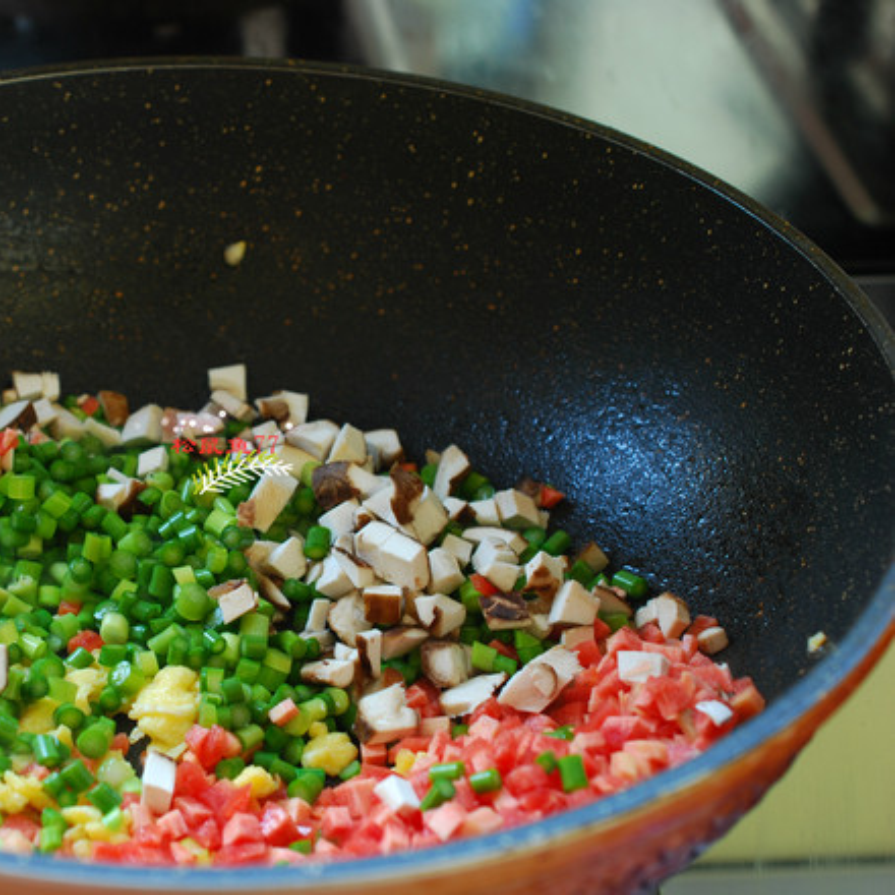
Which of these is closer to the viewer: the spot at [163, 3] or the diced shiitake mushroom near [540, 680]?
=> The diced shiitake mushroom near [540, 680].
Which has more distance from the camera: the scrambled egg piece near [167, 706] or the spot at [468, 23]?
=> The spot at [468, 23].
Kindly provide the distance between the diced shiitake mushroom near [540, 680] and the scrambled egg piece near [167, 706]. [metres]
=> 0.085 m.
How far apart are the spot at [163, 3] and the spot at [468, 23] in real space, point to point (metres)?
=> 0.083 m.
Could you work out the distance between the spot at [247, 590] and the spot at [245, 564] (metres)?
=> 0.013 m.
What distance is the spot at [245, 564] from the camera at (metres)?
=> 0.476 m.
